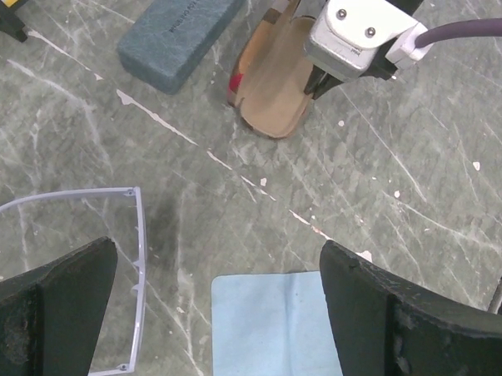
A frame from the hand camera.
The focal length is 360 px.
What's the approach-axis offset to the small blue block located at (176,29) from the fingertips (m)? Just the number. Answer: 0.27
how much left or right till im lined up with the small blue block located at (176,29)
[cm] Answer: 5 left
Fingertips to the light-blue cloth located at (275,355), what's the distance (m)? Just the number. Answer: 0.21
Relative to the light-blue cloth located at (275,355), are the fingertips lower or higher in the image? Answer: higher
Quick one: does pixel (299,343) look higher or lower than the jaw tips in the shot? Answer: lower
